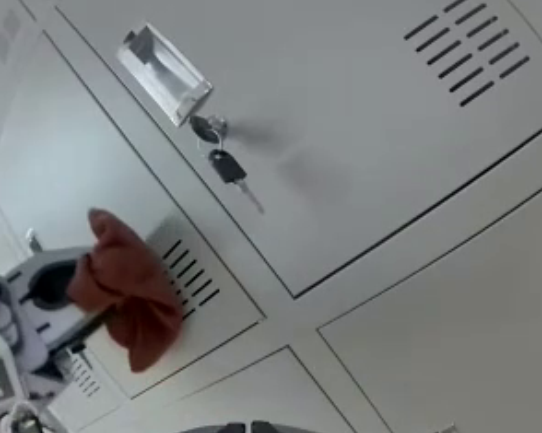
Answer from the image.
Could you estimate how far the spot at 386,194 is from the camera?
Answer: 0.185 m, roughly.
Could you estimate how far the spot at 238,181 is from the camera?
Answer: 0.179 m, roughly.
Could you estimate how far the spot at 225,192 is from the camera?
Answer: 0.218 m, roughly.
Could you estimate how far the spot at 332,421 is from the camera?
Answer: 0.209 m, roughly.
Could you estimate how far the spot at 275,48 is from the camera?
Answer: 0.196 m, roughly.
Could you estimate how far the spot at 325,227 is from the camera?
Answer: 0.199 m, roughly.
